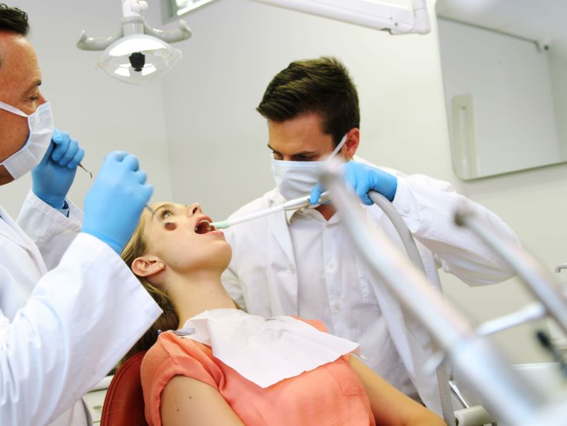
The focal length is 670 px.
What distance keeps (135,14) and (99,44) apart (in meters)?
0.14

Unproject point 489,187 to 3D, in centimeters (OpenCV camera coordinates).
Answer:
(71, -9, 231)

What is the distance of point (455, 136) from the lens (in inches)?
92.7

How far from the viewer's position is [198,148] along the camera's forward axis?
129 inches

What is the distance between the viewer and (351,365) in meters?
1.56

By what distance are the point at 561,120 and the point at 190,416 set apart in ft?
4.88

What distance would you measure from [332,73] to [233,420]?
44.3 inches

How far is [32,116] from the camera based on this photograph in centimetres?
135

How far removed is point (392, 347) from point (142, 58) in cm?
102

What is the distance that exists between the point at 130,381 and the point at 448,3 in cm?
167

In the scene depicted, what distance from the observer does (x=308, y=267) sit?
1.97 metres

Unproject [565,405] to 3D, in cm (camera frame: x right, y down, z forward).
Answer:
(16, 11, 37)

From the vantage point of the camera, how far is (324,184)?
0.55 meters

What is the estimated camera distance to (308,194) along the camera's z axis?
1.89 metres

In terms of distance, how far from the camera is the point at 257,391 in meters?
1.38

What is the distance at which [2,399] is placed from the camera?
0.95 metres

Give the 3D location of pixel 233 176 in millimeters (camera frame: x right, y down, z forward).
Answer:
(-236, -173, 3133)

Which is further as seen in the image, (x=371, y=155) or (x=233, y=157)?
(x=233, y=157)

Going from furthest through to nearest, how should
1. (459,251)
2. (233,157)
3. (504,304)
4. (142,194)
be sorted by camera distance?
(233,157), (504,304), (459,251), (142,194)

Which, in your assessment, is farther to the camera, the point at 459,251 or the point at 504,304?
the point at 504,304

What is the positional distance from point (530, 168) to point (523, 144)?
0.27ft

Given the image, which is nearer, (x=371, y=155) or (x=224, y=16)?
(x=371, y=155)

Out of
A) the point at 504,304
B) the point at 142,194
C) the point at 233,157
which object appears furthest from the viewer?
the point at 233,157
